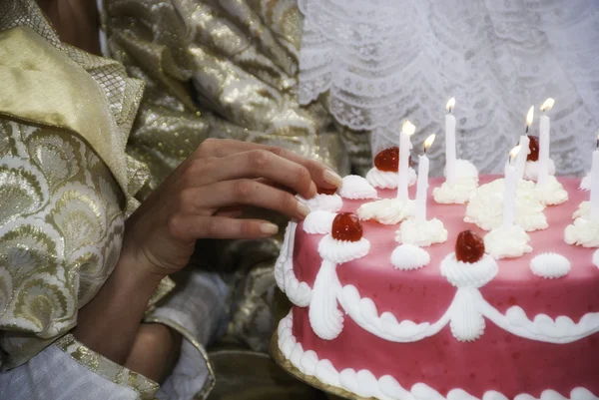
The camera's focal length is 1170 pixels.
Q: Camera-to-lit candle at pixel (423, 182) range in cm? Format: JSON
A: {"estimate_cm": 82}
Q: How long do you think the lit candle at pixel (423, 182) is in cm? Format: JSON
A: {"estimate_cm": 6}
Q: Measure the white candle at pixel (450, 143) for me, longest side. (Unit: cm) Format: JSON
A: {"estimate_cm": 7}
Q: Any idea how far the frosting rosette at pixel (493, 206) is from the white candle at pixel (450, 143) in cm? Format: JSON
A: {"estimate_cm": 9}
